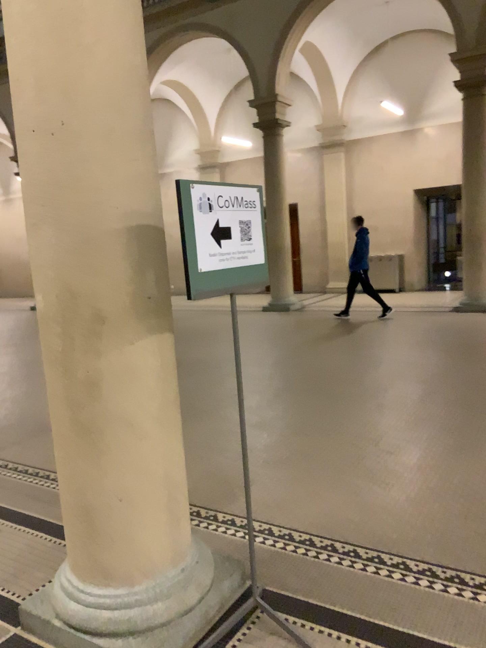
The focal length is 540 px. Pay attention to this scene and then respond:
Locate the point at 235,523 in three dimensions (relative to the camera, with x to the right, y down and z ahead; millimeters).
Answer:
(-37, 1170, 3061)

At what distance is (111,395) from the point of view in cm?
205

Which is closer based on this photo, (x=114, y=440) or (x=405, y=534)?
(x=114, y=440)

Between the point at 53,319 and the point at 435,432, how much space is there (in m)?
3.21

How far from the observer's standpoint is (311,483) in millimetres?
3518

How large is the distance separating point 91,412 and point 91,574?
681 mm

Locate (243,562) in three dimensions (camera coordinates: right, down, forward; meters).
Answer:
(0.01, 1.22, 2.69)

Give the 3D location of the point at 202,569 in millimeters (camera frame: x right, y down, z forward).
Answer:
(-169, 1087, 2330)

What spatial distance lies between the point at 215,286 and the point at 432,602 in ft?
5.48

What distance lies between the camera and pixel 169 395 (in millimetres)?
2221

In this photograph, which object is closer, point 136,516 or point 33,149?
point 33,149

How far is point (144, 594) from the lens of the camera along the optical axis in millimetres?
2146

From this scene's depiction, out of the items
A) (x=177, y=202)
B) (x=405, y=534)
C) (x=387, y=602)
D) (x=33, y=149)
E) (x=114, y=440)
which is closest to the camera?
(x=177, y=202)

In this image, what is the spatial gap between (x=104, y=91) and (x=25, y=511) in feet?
8.85

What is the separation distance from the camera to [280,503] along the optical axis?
10.8 feet

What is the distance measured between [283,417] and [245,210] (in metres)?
3.01

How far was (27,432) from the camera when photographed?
486 centimetres

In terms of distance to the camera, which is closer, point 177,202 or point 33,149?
point 177,202

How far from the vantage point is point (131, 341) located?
81.2 inches

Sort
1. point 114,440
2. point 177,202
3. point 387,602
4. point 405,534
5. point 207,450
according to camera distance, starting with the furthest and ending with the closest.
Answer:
1. point 207,450
2. point 405,534
3. point 387,602
4. point 114,440
5. point 177,202

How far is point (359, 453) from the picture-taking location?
12.9 feet

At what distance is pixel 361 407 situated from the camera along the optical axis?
15.9ft

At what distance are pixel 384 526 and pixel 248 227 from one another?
1893 millimetres
